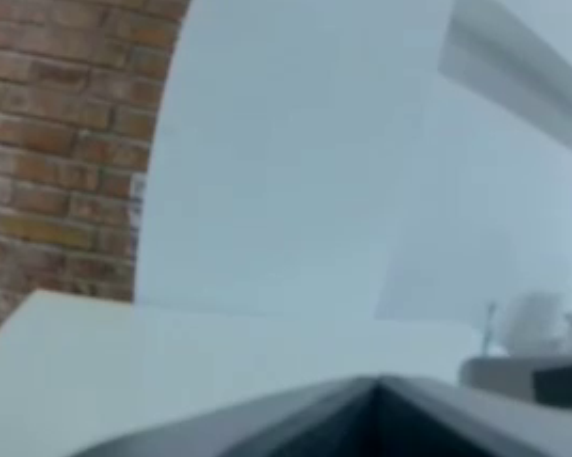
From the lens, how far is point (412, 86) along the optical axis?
476 millimetres

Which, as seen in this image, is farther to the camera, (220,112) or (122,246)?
(122,246)

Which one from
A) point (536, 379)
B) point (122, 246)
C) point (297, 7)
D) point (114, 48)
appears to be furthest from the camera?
point (122, 246)

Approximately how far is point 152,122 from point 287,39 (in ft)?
1.005

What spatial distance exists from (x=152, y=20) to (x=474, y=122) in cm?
77.4

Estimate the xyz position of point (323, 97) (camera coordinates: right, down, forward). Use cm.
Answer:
(5.0, -19.6, 45.5)

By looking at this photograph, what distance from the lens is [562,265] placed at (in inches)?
37.37

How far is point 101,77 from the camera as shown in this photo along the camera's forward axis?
0.551 m

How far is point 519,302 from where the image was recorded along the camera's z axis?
3.046ft

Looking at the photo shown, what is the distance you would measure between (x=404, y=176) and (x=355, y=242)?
5.61 inches

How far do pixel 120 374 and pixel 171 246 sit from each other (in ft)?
0.615

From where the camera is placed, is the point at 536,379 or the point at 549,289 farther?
the point at 549,289

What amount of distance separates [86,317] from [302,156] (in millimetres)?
379

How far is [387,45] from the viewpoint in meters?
0.449

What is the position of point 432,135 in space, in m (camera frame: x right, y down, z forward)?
(0.345, -0.227, 0.697)

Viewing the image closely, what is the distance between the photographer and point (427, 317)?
842 millimetres

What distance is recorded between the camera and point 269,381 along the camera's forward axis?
15.39 inches

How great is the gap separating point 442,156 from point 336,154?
1.290 feet

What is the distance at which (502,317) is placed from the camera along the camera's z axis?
0.926 meters

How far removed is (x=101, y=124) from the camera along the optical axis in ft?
1.884

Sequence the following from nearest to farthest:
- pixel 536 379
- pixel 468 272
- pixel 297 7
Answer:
pixel 536 379 → pixel 297 7 → pixel 468 272

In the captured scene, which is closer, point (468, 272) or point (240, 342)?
point (240, 342)

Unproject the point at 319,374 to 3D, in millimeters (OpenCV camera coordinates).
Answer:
(38, 198, 415)
